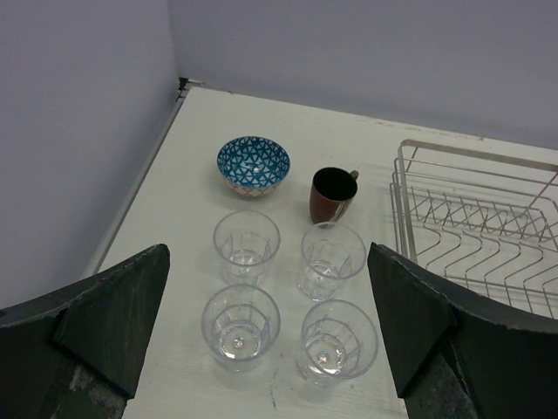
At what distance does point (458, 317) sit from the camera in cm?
7.9

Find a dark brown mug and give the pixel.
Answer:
(332,194)

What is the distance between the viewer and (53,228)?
42.4cm

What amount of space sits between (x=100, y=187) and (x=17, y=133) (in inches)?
7.01

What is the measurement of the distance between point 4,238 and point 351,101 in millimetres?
668

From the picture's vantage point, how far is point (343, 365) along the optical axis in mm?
422

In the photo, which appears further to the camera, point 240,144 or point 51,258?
point 240,144

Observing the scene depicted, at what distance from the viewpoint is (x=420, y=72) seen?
694 millimetres

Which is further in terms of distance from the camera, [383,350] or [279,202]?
[279,202]

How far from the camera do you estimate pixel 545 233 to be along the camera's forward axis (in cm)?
60.0

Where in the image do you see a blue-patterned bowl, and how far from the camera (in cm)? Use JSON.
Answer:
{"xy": [253, 164], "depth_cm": 59.7}

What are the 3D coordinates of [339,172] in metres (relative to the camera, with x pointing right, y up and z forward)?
(0.084, 0.061, 0.518)

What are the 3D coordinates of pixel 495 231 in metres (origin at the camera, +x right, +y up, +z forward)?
(0.369, -0.034, 0.588)

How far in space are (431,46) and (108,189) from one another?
2.108ft

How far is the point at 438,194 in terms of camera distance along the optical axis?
628mm

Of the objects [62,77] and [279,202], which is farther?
[279,202]

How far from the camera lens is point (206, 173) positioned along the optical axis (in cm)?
59.3

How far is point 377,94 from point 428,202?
28.1 cm

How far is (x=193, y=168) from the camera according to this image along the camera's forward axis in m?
0.596
